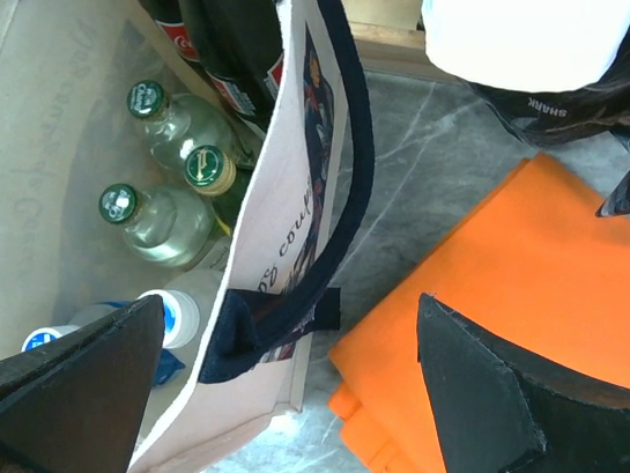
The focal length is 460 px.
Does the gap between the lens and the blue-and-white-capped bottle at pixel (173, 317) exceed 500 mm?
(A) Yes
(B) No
(B)
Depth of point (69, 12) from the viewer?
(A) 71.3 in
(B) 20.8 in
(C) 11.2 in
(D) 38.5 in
(C)
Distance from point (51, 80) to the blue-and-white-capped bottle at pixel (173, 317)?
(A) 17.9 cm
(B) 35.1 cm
(A)
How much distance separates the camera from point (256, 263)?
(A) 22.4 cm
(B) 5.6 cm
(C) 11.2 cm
(A)
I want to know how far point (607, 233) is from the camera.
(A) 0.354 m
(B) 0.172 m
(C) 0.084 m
(A)
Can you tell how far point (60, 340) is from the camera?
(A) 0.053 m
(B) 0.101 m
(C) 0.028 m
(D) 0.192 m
(B)
